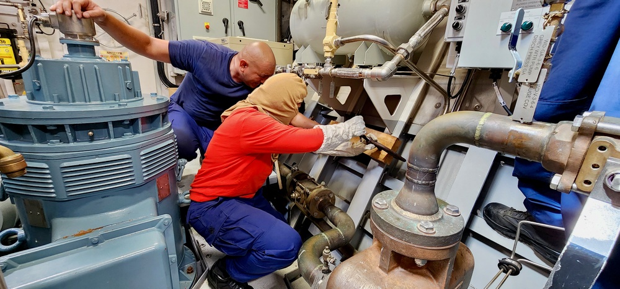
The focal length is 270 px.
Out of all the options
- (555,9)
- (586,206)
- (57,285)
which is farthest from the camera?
(57,285)

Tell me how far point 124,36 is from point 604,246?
5.83 feet

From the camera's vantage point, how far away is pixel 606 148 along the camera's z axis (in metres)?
0.40

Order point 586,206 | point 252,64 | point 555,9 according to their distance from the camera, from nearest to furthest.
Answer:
point 586,206
point 555,9
point 252,64

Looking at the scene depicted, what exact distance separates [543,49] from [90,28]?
1255 mm

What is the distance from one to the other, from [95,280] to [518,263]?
3.45ft

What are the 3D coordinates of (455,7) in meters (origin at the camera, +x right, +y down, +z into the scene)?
(0.57, -0.54, 1.06)

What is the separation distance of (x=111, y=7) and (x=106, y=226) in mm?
3645

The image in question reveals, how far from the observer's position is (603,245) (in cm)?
38

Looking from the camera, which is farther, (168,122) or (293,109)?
(293,109)

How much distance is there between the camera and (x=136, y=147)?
87cm

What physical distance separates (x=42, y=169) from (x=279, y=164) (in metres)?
1.34

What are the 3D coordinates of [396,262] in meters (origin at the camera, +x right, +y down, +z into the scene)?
(0.21, 0.29, 0.65)

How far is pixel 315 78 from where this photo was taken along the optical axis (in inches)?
64.4

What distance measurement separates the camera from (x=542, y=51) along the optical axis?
1.69 ft

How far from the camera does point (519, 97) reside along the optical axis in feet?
1.81

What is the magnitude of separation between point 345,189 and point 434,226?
3.66 feet

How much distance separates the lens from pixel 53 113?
0.75 meters

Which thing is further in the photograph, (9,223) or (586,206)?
(9,223)

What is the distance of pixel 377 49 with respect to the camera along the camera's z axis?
150 cm

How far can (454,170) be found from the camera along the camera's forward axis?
1.26m

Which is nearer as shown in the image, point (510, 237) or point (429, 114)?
point (510, 237)

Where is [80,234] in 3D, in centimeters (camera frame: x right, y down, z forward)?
(-63, 25, 74)
